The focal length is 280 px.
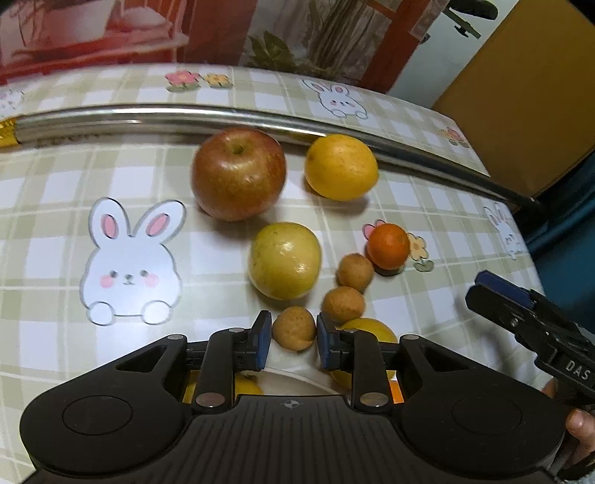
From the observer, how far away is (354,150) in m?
0.202

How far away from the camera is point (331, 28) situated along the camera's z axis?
0.424m

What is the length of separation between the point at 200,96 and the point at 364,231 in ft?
0.716

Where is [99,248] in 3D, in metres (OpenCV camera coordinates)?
(-0.132, -0.002, 0.157)

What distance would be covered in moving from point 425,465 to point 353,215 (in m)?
0.220

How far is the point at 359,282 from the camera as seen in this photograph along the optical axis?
0.189m

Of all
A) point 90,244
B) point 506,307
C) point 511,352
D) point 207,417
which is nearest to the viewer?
point 207,417

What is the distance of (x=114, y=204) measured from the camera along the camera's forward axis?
17.3 centimetres

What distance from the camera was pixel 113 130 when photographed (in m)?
0.189

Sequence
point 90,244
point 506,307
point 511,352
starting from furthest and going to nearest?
point 511,352 > point 506,307 > point 90,244

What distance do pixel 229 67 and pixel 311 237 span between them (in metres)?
0.283

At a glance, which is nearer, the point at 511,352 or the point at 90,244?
the point at 90,244

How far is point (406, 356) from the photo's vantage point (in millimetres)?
86

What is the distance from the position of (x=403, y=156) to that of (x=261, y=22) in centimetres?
38.8

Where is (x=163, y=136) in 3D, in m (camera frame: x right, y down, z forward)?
(-0.114, -0.101, 0.211)

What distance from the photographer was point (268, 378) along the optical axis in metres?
0.136

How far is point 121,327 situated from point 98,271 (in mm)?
41

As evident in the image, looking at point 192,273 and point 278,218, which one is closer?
point 192,273

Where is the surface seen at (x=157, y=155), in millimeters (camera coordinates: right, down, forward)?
(-112, -80, 202)

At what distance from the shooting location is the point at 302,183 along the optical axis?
23.8 centimetres

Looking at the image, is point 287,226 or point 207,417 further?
point 287,226

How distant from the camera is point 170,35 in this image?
358 mm

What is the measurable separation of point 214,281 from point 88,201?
11.8 centimetres
